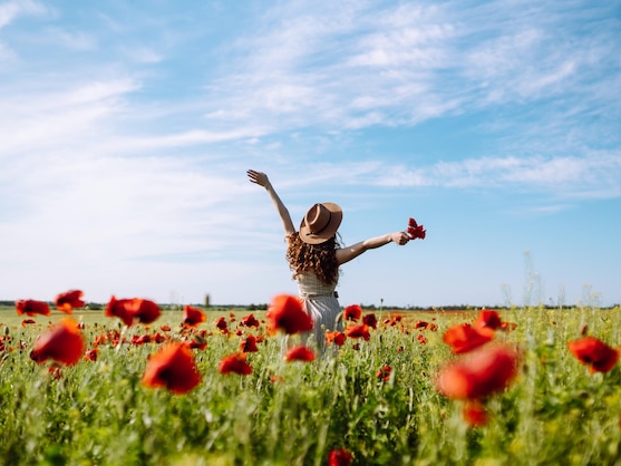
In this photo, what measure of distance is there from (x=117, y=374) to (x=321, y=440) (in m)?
1.35

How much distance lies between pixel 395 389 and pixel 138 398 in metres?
1.42

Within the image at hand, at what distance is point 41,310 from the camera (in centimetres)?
351

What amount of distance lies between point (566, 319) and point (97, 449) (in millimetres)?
5244

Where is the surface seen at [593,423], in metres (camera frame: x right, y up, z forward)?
(1.37, -0.92, 2.67)

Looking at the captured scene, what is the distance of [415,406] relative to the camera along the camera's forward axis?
432 cm

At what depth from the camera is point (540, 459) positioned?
2262 millimetres

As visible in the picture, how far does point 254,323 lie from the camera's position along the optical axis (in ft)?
16.4

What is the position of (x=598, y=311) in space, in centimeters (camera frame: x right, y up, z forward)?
(309, -85, 593)

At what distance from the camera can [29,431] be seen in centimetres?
279

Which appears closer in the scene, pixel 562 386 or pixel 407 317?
pixel 562 386

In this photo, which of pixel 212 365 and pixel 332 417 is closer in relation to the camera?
pixel 332 417

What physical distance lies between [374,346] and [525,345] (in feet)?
8.68

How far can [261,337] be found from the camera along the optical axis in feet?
17.6

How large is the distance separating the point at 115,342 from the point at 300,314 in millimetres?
3393

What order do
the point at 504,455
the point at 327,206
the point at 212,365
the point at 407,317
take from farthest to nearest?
the point at 407,317 > the point at 327,206 > the point at 212,365 > the point at 504,455

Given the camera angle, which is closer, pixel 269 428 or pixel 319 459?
pixel 319 459

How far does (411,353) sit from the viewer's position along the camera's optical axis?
7567 millimetres

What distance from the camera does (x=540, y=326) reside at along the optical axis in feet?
16.0

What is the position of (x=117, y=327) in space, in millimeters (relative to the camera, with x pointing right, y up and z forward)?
(-1166, -571, 3419)

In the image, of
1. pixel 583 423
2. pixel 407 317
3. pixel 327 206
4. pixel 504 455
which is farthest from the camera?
pixel 407 317

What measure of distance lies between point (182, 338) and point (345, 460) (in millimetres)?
1685

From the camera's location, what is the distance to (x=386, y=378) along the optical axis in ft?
13.7
